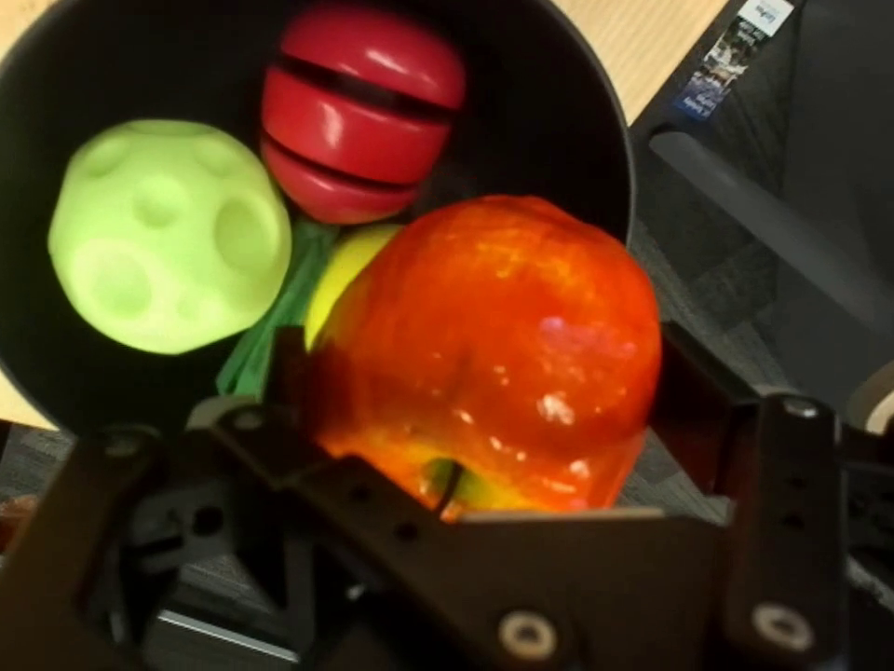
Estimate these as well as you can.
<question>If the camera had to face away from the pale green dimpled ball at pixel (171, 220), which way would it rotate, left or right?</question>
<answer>right</answer>
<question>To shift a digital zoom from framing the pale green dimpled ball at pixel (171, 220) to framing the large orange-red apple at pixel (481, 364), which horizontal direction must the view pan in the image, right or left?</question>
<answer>right</answer>
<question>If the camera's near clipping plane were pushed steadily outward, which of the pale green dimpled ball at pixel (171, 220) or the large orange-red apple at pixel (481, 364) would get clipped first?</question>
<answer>the large orange-red apple</answer>
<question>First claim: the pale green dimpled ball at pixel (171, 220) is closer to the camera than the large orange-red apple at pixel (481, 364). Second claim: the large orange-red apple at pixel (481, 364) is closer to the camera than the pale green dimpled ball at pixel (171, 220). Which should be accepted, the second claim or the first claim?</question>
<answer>the second claim</answer>
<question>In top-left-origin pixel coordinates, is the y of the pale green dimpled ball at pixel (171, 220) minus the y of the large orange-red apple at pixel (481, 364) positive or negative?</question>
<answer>negative</answer>
